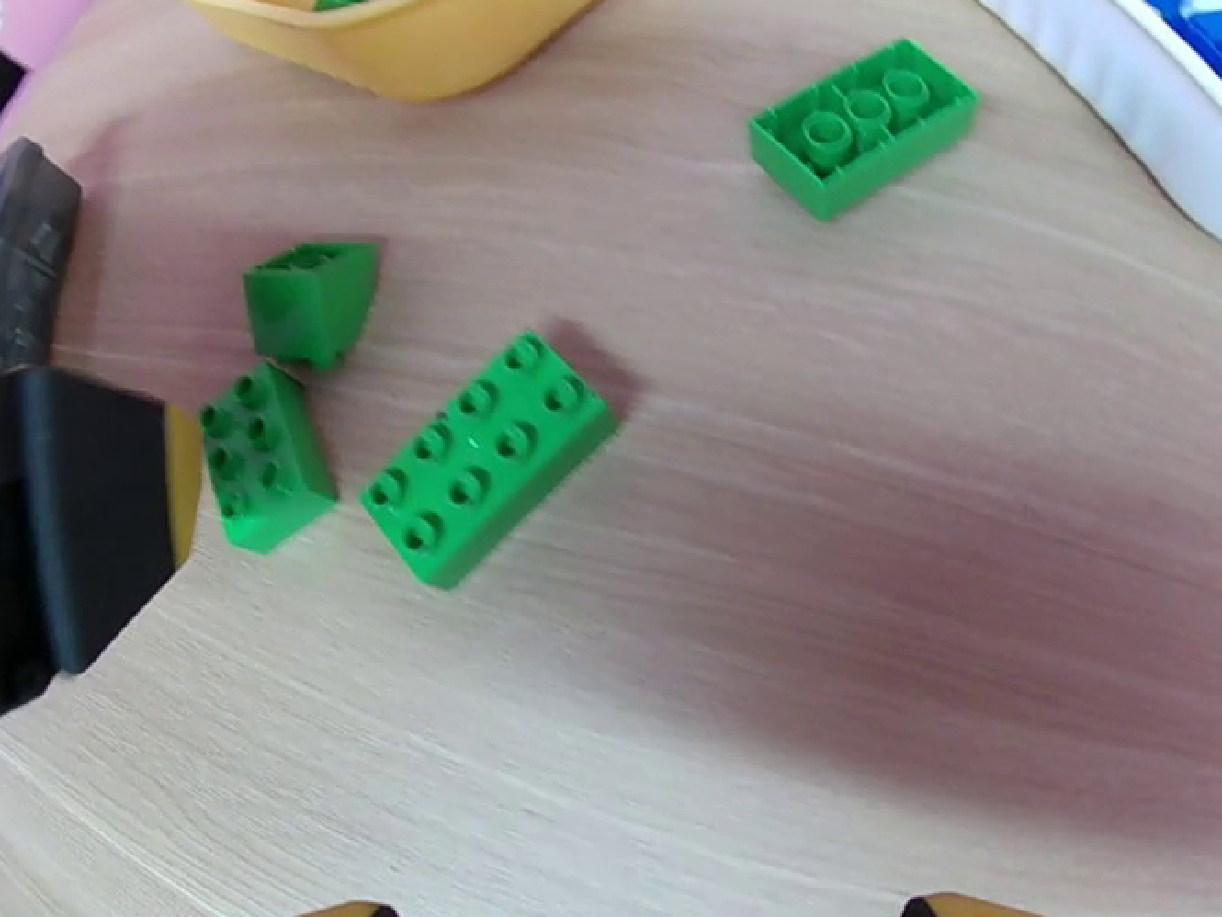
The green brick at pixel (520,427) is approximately 34 mm in width.
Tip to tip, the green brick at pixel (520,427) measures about 61 mm.
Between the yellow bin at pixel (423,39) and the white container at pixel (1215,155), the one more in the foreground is the white container.
